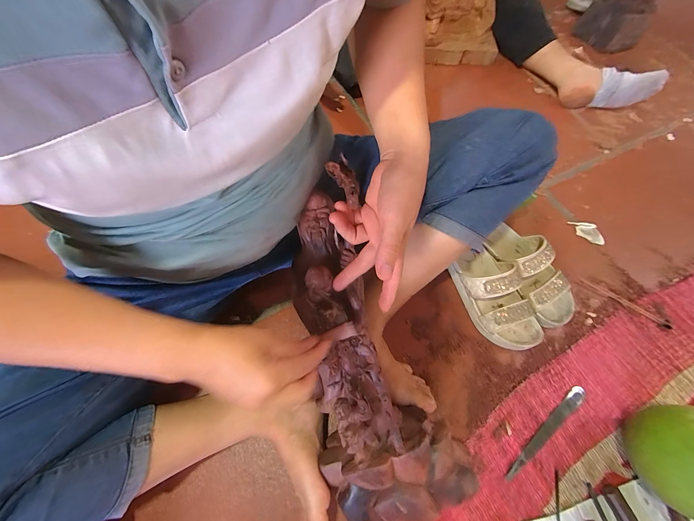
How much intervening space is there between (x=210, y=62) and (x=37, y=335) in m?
0.220

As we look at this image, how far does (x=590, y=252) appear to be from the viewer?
0.602 meters

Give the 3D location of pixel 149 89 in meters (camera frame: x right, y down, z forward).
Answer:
(-0.109, -0.095, 0.164)

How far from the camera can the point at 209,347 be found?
0.254 metres

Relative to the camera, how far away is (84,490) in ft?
0.895

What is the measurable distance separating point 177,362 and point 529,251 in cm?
58.2

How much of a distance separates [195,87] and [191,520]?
516 millimetres

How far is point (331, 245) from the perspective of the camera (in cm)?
37.5

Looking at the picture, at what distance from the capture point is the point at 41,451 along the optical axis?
26.2 cm

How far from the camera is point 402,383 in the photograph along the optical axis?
440 mm

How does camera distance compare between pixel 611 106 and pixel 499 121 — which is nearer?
pixel 499 121

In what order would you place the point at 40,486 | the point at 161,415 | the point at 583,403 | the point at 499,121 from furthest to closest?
the point at 583,403 > the point at 499,121 > the point at 161,415 > the point at 40,486

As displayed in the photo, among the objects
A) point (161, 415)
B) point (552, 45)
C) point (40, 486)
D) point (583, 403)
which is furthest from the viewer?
point (552, 45)

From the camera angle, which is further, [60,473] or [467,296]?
[467,296]

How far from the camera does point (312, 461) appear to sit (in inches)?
14.67

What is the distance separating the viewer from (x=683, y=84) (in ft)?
2.656

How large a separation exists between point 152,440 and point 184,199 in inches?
10.34

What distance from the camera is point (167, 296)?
13.19 inches

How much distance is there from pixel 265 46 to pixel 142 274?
0.843 ft

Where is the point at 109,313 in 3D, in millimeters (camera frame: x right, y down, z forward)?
(-193, 43, 240)

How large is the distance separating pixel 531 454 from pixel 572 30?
1203 millimetres

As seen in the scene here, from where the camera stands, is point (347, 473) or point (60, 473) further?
point (347, 473)

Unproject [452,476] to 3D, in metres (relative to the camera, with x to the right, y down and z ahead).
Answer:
(0.128, 0.263, 0.360)
